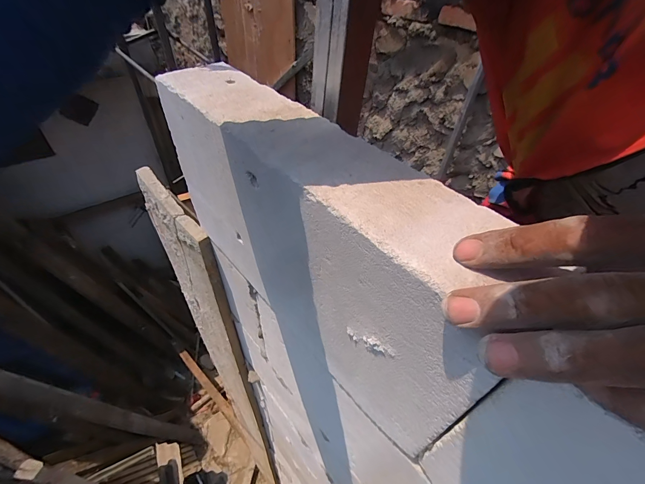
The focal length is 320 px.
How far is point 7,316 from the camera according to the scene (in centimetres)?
175.8

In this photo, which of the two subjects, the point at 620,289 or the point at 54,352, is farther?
the point at 54,352

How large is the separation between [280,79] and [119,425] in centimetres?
249.4

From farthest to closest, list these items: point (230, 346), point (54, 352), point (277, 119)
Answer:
point (54, 352) → point (230, 346) → point (277, 119)

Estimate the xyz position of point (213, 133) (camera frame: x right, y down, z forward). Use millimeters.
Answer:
(-89, -88, 261)

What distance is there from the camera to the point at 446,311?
0.138m

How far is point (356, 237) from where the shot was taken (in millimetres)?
179

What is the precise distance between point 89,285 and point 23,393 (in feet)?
2.276

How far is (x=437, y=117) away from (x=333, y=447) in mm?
1013

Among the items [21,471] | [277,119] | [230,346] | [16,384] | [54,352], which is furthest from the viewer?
[54,352]

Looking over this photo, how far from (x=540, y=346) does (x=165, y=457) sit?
8.455 feet

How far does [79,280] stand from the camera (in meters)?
2.128

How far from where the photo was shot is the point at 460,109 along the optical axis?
97.9 cm

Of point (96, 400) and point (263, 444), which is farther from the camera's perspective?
point (96, 400)

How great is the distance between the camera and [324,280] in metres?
0.232

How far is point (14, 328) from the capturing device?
1.790 meters

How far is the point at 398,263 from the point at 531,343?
64 millimetres

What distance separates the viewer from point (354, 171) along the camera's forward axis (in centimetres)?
21.1

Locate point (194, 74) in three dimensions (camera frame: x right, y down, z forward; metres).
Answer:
(-0.125, -0.164, 0.314)

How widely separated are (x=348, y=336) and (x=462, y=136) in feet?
3.272

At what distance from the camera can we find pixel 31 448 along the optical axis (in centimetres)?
167.7

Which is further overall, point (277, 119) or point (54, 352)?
point (54, 352)

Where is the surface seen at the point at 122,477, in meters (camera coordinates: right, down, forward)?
(-1.257, 1.482, 2.017)
